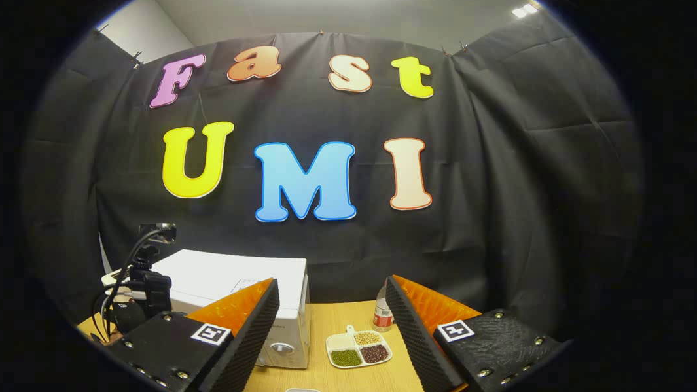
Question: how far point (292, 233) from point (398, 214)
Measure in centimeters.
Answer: Approximately 39.9 centimeters.

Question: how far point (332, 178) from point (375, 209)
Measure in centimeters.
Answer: Approximately 20.4 centimeters.

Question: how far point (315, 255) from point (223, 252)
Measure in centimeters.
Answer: Approximately 35.0 centimeters.

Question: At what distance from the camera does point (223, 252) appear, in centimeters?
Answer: It's about 65.1 centimeters away.

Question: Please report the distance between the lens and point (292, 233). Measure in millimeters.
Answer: Roughly 709 millimeters from the viewpoint.

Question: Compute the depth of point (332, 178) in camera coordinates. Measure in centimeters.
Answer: Roughly 73.8 centimeters from the viewpoint.

